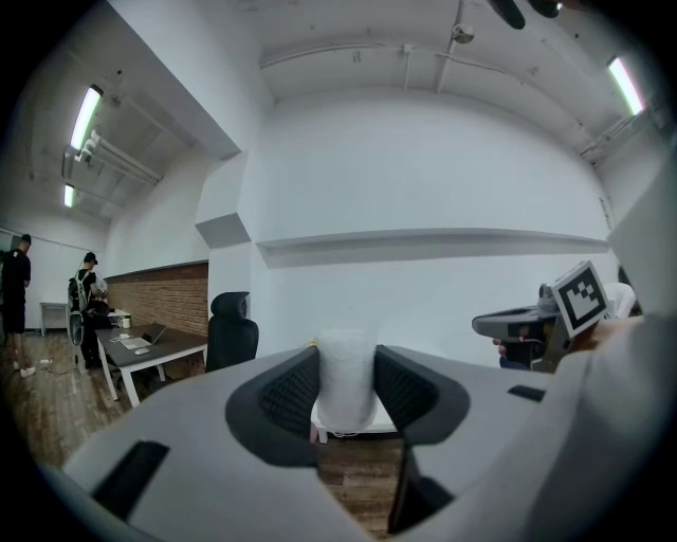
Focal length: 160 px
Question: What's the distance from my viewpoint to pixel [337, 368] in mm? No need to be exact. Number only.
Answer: 98

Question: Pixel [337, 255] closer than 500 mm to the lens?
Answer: no

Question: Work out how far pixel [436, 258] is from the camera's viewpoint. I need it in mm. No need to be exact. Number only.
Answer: 940

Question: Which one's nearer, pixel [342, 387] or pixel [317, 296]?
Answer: pixel [342, 387]

